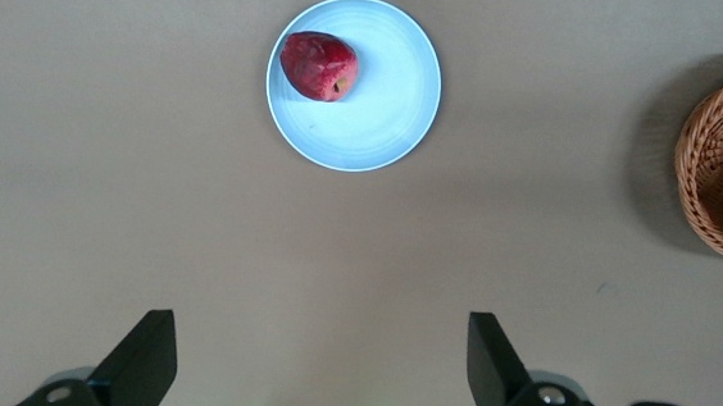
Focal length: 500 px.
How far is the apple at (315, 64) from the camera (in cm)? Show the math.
True size ~ 8.2 cm
Opposite edges: (282, 48), (352, 83)
Size in the image = sqrt((352 - 282)**2 + (83 - 48)**2) = 78 px
Distance from the camera = focal length * true size / size in the image = 500 * 8.2 / 78 = 52.6 cm
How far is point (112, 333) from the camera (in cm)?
67.3
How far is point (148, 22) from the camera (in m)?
0.581
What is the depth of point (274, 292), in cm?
65.3
